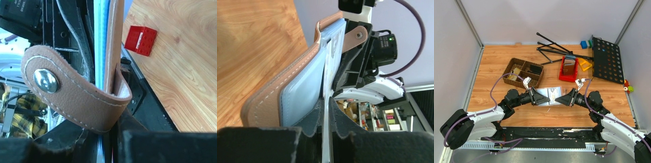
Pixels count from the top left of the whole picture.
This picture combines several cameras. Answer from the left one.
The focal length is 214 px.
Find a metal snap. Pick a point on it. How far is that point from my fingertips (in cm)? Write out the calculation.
Where the fingertips would meet: pixel (106, 99), depth ~ 14.9 cm
Metal snap: pixel (46, 80), depth ~ 7.5 cm
Ahead = object depth - fingertip depth = 7.5 - 14.9 = -7.4 cm
Right of the fingertips ~ -1.8 cm
Down from the fingertips ~ -1.6 cm
Total distance = sqrt(ahead**2 + right**2 + down**2) = sqrt((-7.4)**2 + (-1.8)**2 + (-1.6)**2) = 7.8 cm
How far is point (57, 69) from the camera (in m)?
0.074
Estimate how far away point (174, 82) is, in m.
0.392
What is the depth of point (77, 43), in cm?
20.2
